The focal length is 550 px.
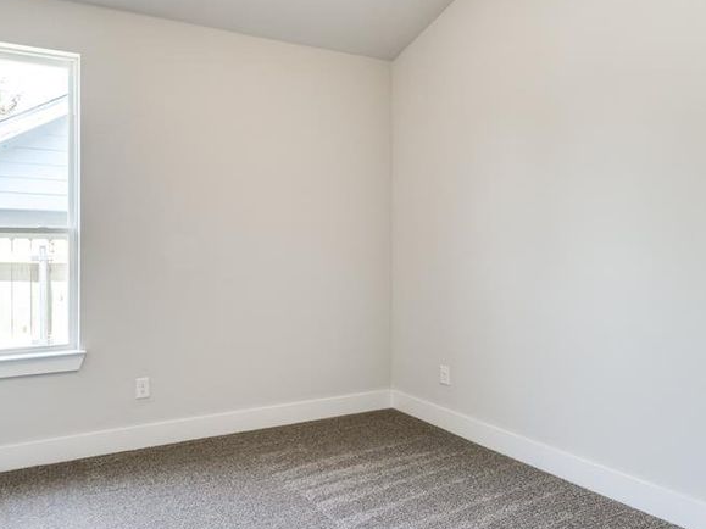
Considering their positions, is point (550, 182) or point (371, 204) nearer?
point (550, 182)

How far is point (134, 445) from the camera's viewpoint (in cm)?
304

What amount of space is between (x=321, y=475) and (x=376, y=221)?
1.81 m

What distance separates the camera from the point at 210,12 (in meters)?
3.06

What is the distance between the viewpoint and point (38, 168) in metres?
2.76

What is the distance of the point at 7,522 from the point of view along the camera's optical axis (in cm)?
221

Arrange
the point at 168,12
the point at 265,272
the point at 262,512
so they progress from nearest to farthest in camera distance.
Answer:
the point at 262,512, the point at 168,12, the point at 265,272

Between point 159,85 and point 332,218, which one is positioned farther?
point 332,218

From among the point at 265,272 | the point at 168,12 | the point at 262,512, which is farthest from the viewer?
the point at 265,272

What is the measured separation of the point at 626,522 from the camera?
2.55m

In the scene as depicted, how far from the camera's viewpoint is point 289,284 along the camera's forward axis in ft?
11.9

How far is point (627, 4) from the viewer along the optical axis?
2.64 m

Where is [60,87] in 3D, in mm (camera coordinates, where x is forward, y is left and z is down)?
(2808, 1598, -969)

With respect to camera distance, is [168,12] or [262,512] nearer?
[262,512]

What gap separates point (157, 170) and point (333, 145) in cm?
124

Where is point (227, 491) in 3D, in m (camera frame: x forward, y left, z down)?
(2.62, 0.60, 1.07)

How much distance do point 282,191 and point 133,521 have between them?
205cm

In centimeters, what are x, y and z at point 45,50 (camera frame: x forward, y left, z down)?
(269, 162, -113)

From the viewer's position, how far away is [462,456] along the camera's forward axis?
10.5 feet

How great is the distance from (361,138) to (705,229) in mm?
2115

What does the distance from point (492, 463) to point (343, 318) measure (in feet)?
4.23

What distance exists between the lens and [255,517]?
2.40 metres

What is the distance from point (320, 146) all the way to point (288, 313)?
1135 mm
